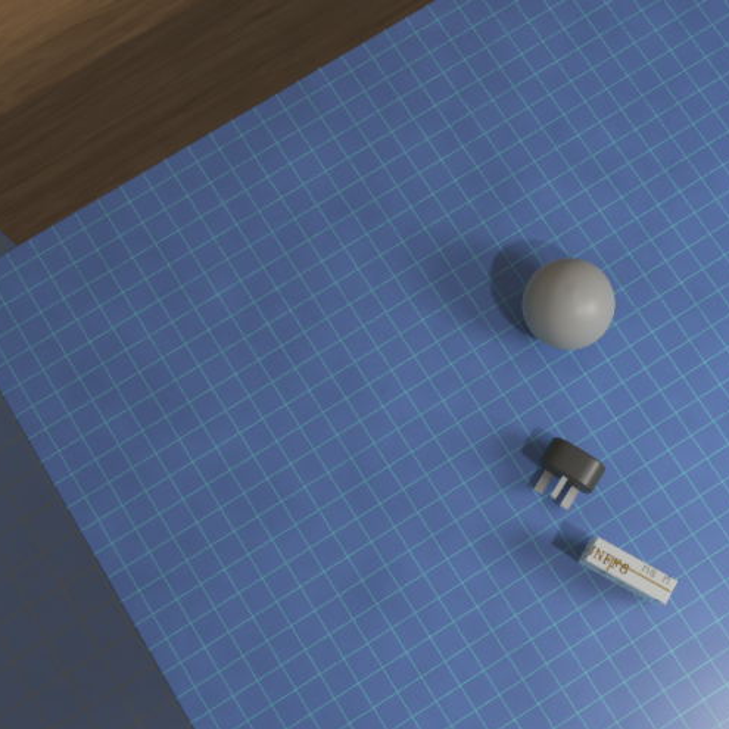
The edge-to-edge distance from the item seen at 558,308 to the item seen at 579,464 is 6.3 cm.
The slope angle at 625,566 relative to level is 0 degrees.
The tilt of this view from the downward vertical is 13 degrees.
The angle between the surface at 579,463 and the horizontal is 1 degree.
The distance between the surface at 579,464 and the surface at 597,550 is 6.1 cm.
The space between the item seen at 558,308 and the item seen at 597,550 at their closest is 13.6 cm.
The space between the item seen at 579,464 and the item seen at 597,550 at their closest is 2.7 cm.
